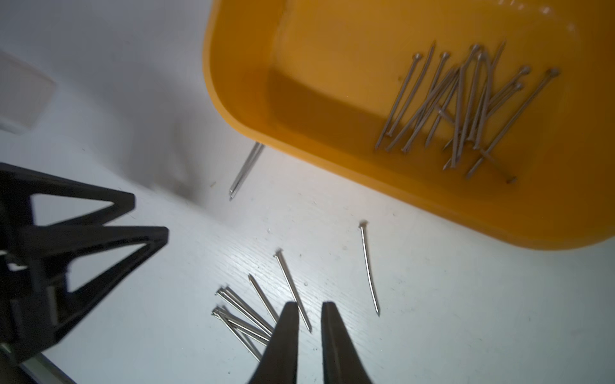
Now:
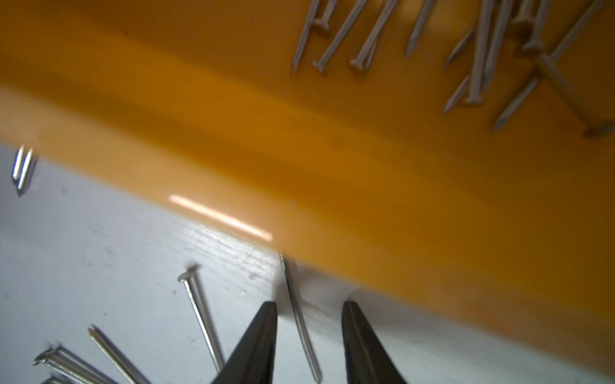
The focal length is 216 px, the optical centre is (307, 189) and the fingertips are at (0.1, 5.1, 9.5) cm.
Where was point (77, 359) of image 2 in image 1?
[235, 296]
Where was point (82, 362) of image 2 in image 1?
[238, 297]
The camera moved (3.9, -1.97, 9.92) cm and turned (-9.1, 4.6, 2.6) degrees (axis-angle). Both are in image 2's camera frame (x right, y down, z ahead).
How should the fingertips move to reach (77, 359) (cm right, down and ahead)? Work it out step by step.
Match in image 1: (235, 296)
Lens distortion: small
Corrected for the turn = (235, 296) rotated by (9.1, -4.6, -2.6) degrees = (225, 262)
Disparity in x = 225 − 77 = 148 px
Pixels from centre = 225 − 307 = -82 px
Depth = (focal length × move right − pixels from centre × move ahead) / disparity = (216 × 3.9 − (-82) × 9.92) / 148 = (842.4 − (-813.44)) / 148 = 1655.84 / 148 = 11.2 cm
Right of the camera ≈ -12.0 cm
Down from the camera ≈ 8.2 cm
Offset = (right, down, depth) − fingertips = (-12.0, 8.2, 11.2) − (0.1, 5.1, 9.5) = (-12.1, 3.1, 1.7) cm
Between the fingers? no
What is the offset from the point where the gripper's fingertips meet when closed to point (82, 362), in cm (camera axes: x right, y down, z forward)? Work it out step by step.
Match in image 1: (238, 297)
Lens distortion: small
Corrected for the turn = (238, 297) rotated by (9.1, -4.6, -2.6) degrees = (228, 262)
Disparity in x = 228 − 82 = 146 px
Pixels from centre = 228 − 307 = -79 px
Depth = (focal length × move right − pixels from centre × move ahead) / disparity = (216 × 3.9 − (-79) × 9.92) / 146 = (842.4 − (-783.68)) / 146 = 1626.08 / 146 = 11.1 cm
Right of the camera ≈ -11.6 cm
Down from the camera ≈ 8.3 cm
Offset = (right, down, depth) − fingertips = (-11.6, 8.3, 11.1) − (0.1, 5.1, 9.5) = (-11.7, 3.2, 1.6) cm
Between the fingers? no
